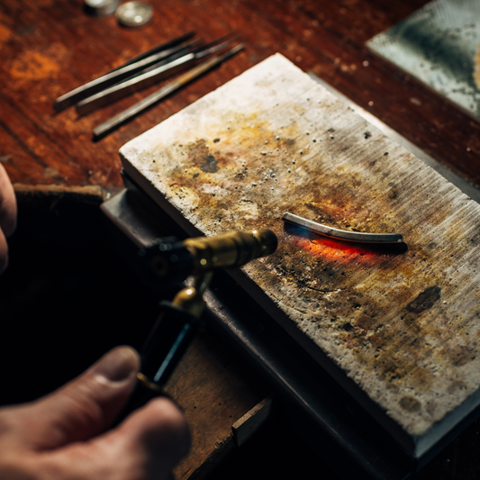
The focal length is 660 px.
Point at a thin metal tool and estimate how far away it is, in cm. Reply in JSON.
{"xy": [143, 79], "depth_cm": 49.2}
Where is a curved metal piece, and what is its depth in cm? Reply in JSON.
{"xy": [342, 232], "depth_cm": 35.6}
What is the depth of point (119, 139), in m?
0.476
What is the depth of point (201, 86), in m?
0.502
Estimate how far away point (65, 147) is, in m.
0.473
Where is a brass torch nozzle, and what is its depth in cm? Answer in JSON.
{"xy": [230, 249], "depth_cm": 28.3}
